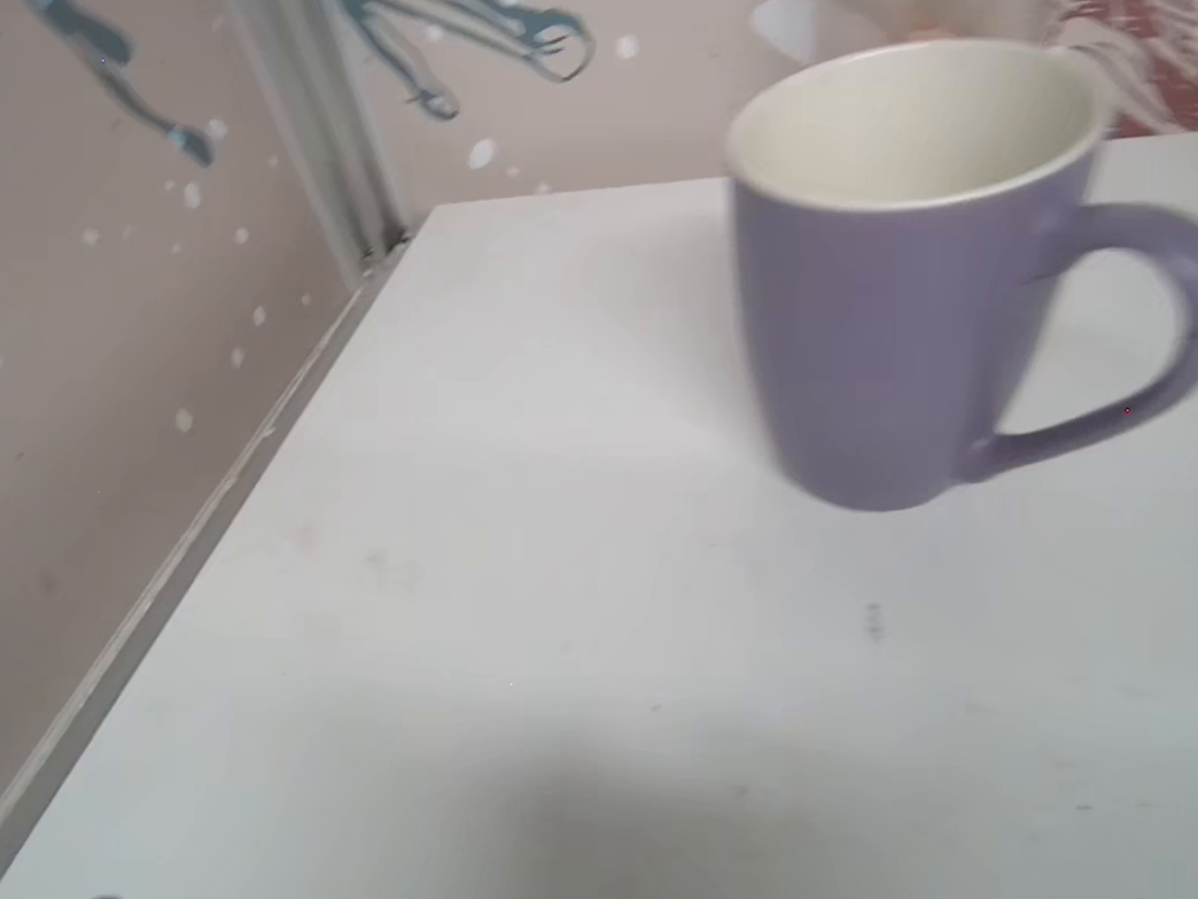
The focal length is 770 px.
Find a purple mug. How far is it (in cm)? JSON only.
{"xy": [910, 162], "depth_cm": 21.9}
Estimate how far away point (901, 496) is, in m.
0.231
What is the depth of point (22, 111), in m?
0.310
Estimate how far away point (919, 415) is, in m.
0.204
